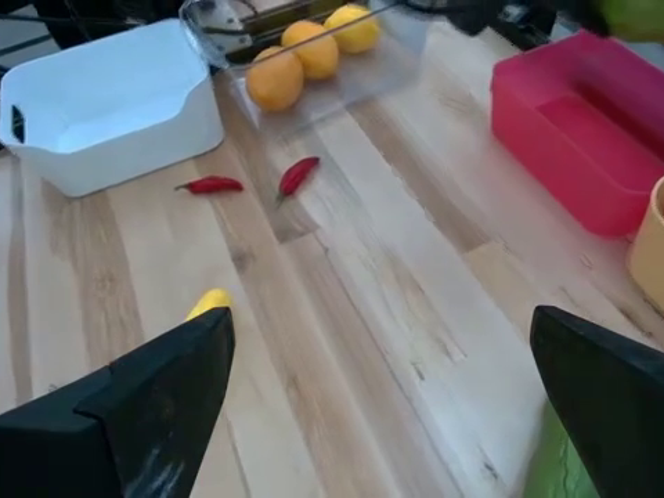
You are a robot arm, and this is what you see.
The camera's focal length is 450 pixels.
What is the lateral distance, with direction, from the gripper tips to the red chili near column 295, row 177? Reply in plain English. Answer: Best guess: 5.6 centimeters left.
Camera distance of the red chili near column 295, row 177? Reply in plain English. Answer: It's about 43.7 centimeters away.
